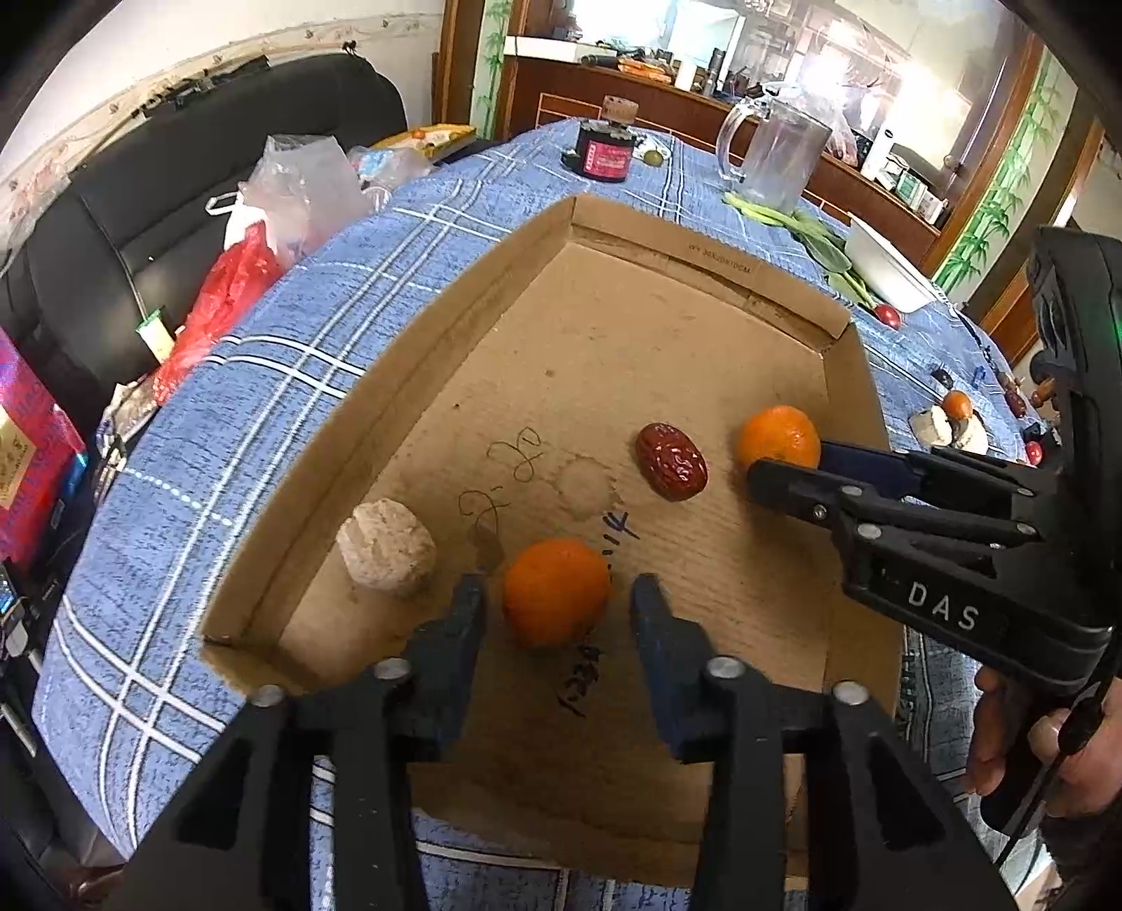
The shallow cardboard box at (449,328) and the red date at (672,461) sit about 4 in from each other.
